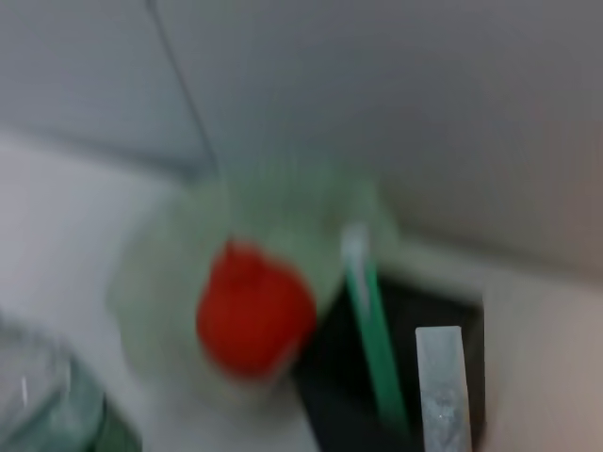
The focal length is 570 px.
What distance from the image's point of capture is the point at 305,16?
0.402 meters

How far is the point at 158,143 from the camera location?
1.967ft

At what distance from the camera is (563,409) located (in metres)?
0.342

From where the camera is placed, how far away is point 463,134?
399 millimetres

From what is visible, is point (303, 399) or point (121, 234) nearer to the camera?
point (303, 399)

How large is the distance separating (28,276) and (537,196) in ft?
1.480

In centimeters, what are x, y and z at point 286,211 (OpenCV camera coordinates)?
(-1.8, -1.4, 49.1)

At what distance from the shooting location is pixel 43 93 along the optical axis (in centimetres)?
64.5

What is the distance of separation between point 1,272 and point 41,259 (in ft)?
0.133

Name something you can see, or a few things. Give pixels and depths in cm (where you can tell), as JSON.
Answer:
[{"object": "fruit plate", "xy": [152, 273], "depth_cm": 44.3}, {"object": "orange", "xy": [253, 312], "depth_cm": 37.2}, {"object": "art knife", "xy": [375, 337], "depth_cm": 30.0}, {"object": "pen holder", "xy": [404, 367]}]

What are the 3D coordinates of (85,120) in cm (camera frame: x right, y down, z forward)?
(-24.8, -12.0, 64.0)

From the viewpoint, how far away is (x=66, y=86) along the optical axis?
2.015 ft

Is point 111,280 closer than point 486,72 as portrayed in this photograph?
No

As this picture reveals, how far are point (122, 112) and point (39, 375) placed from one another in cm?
36.9

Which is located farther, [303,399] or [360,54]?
[360,54]

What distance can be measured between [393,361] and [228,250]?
137mm

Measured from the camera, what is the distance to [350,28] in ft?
1.278

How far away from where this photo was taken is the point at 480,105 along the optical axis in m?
0.377
